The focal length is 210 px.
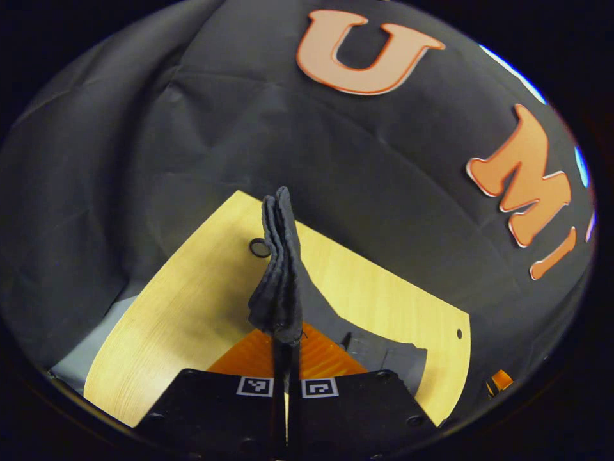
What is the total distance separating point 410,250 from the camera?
1.640 ft

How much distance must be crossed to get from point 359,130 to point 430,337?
0.589 m

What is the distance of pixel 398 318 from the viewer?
1.313 feet

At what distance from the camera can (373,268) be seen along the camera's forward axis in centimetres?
48.6

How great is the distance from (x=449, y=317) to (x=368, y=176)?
55.6cm

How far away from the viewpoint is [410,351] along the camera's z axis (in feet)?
1.093

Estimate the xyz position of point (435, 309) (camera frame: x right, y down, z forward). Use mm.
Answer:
(389, 259, 479)

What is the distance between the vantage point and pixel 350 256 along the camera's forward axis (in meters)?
0.482

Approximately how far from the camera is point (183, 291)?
0.257 metres

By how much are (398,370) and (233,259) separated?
416 millimetres

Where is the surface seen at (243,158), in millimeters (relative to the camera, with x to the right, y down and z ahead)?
(-169, -224, 506)

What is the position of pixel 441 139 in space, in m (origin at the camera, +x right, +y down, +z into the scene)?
(0.274, -0.206, 0.304)

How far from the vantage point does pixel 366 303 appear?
0.395 metres

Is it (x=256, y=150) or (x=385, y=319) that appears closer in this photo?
(x=385, y=319)

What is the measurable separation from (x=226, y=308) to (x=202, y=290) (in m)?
0.051

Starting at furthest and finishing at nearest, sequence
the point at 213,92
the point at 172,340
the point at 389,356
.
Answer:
1. the point at 213,92
2. the point at 389,356
3. the point at 172,340

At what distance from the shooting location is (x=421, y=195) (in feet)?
1.313

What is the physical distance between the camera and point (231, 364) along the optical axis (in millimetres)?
76

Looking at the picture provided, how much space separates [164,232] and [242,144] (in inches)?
17.91

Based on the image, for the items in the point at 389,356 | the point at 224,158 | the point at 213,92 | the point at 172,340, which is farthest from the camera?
the point at 224,158

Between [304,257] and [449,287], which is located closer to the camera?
[304,257]

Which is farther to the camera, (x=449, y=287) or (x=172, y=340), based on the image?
(x=449, y=287)

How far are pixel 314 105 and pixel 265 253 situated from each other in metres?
0.372
